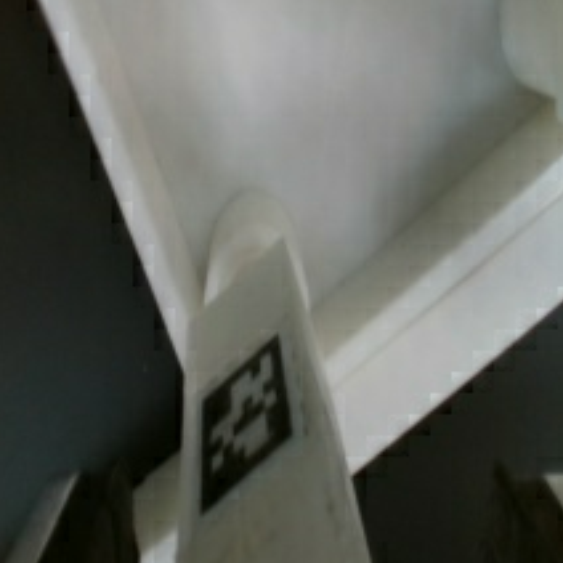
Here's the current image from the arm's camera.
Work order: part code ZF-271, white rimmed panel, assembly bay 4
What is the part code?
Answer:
The part code is ZF-271.
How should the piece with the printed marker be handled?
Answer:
Grip its sides, keeping the marker uncovered
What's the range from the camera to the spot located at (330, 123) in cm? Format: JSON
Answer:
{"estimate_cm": 15}
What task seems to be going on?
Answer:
Possibly fitting white parts together
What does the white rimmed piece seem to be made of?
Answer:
Smooth white plastic
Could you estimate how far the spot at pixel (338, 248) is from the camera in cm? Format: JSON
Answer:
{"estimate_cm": 16}
